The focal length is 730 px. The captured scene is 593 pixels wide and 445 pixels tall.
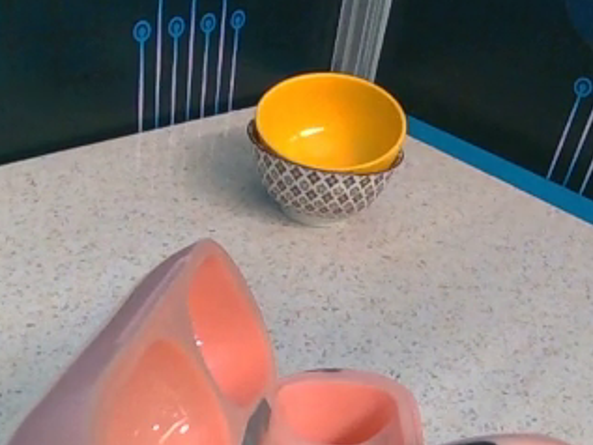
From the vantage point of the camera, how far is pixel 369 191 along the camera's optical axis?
534 mm

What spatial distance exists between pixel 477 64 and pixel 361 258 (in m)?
0.325

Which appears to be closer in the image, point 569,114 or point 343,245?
point 343,245

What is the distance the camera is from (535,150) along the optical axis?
73.9cm

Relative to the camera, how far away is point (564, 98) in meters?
0.705

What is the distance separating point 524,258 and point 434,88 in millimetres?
291

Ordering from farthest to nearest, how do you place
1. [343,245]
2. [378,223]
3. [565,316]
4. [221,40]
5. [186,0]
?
1. [221,40]
2. [186,0]
3. [378,223]
4. [343,245]
5. [565,316]

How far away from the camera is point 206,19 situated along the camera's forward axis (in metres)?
0.679

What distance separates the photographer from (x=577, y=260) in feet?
1.906

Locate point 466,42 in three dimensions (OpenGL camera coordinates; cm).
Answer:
(17.5, 18.4, -76.1)

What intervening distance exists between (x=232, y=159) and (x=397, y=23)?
0.286 meters

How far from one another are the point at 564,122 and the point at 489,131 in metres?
0.083

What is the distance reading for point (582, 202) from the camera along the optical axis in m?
0.704

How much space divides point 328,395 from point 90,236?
17.29 inches

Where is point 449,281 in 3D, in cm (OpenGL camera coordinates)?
(11.2, -4.3, -52.6)

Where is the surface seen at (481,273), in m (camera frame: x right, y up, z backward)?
(0.139, -0.039, -0.541)

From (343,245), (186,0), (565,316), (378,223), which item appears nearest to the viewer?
(565,316)

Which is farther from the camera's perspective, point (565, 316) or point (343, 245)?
point (343, 245)

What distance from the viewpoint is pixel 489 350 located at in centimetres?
46.1

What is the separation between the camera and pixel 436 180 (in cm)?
67.2

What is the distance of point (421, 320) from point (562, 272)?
0.504ft

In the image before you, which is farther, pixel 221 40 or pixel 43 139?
pixel 221 40

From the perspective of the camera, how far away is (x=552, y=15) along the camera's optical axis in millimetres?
693
